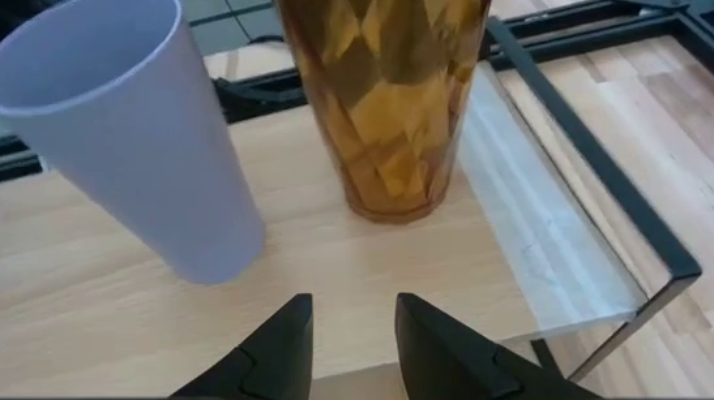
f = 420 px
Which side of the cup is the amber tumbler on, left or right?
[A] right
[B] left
[A] right
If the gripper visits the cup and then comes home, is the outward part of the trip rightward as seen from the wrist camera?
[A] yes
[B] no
[B] no
